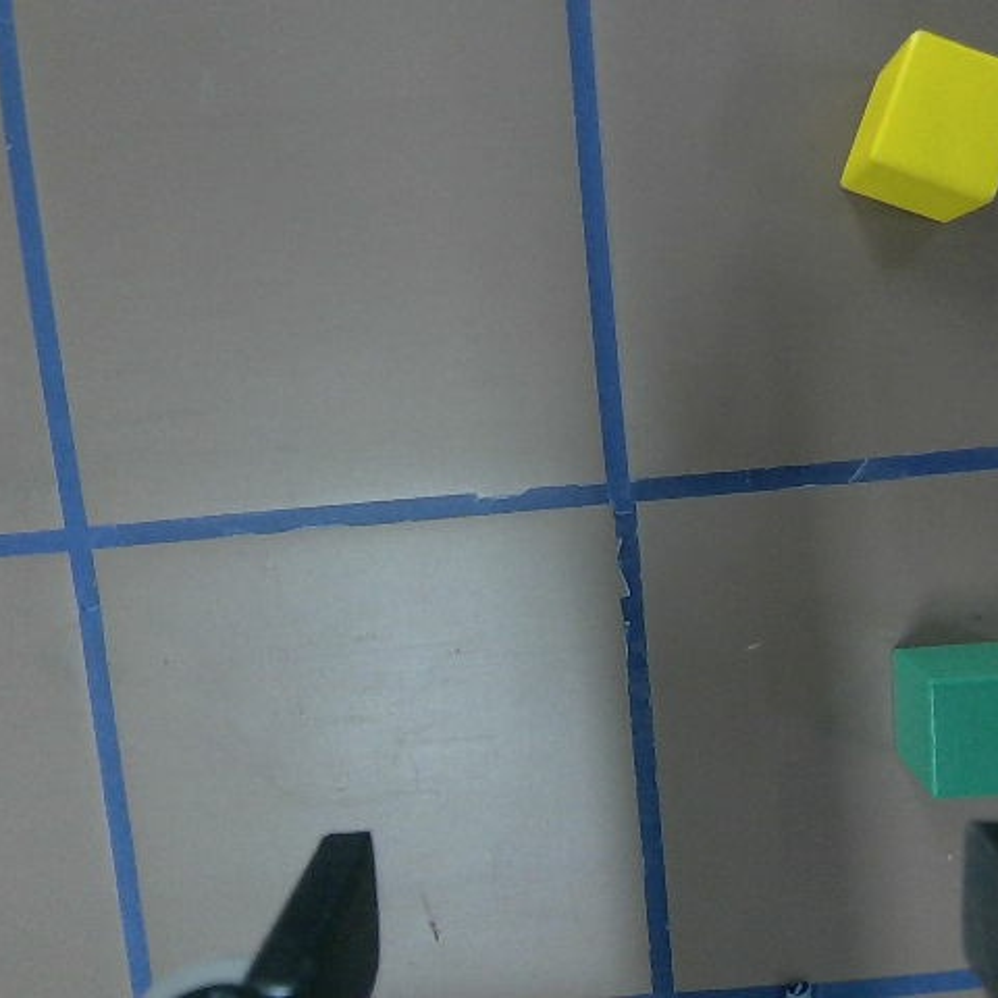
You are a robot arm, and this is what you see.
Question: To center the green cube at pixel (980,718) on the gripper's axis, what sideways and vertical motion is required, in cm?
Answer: 13.9 to the right, 5.1 down

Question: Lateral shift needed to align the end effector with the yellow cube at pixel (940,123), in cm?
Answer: 11.5 to the right

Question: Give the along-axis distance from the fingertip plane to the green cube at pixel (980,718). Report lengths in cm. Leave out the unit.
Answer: 21.2

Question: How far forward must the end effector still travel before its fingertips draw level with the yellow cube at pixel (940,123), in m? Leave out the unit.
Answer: 0.213

